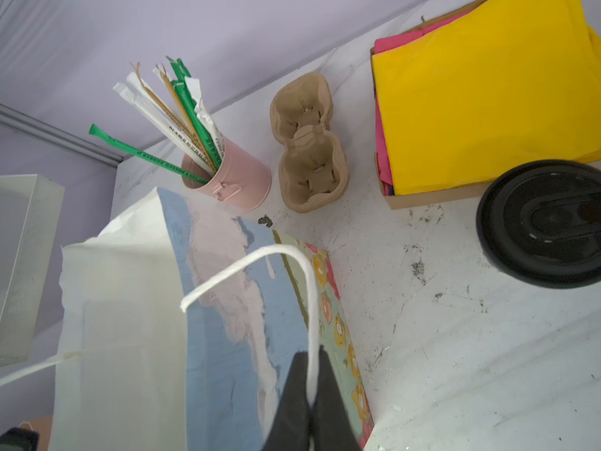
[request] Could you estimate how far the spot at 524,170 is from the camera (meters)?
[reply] 0.192
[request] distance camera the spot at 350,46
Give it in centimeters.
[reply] 43.9
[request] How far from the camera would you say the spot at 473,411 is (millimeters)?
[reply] 267
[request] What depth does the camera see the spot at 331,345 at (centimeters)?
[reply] 26.9
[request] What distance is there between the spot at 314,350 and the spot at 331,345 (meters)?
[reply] 0.195
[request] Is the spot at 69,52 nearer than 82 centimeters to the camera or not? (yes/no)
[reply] yes
